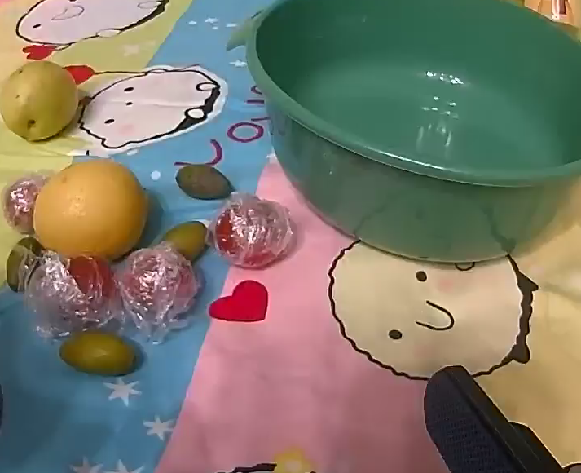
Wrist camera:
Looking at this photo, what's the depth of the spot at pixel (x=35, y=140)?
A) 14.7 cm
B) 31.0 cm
B
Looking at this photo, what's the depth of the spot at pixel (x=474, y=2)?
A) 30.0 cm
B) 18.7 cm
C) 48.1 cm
A
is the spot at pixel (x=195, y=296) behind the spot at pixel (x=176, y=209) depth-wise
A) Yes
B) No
B
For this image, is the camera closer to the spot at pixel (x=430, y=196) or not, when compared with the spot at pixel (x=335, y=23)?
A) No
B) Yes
B
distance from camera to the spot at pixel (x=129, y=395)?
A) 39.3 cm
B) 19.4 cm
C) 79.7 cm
B
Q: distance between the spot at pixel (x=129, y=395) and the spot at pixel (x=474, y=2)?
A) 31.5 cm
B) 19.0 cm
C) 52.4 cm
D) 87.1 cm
A
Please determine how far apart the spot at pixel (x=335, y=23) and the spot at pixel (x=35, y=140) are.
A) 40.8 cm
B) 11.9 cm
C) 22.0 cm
C
